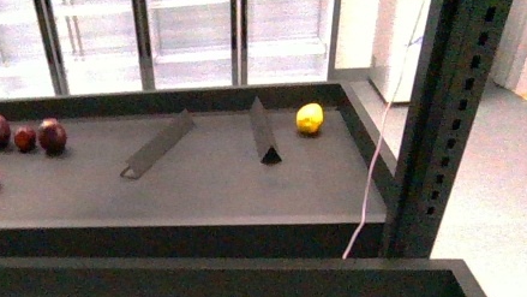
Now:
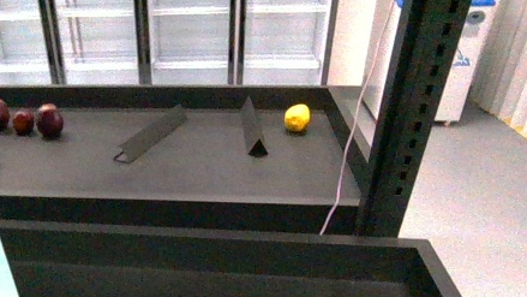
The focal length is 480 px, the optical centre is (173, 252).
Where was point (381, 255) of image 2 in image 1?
[413, 279]
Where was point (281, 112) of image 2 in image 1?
[292, 112]
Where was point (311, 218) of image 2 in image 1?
[335, 237]
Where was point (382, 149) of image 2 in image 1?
[410, 165]
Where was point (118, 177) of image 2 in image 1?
[126, 196]
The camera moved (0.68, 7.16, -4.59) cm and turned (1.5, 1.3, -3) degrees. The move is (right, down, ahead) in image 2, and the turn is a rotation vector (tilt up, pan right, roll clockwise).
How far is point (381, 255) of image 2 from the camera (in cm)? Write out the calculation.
Match in image 1: (413, 279)
Lens distortion: small
Corrected for the turn = (413, 279) rotated by (-1.5, -1.3, 3) degrees = (398, 303)
Shift in y = 303 - 255 = 48 px
Pixels from centre = 303 - 252 = 51 px
Depth = (focal length × move down - pixels from centre × move ahead) / shift = (480 × 7.16 - 51 × (-4.59)) / 48 = (3436.8 - (-234.09)) / 48 = 3670.89 / 48 = 76.5 cm
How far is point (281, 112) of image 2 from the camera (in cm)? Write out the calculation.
Match in image 1: (292, 112)
Lens distortion: small
Corrected for the turn = (292, 112) rotated by (-1.5, -1.3, 3) degrees = (286, 132)
Shift in y = 132 - 112 = 20 px
Pixels from centre = 132 - 252 = -120 px
Depth = (focal length × move down - pixels from centre × move ahead) / shift = (480 × 7.16 - (-120) × (-4.59)) / 20 = (3436.8 - 550.8) / 20 = 2886 / 20 = 144.3 cm
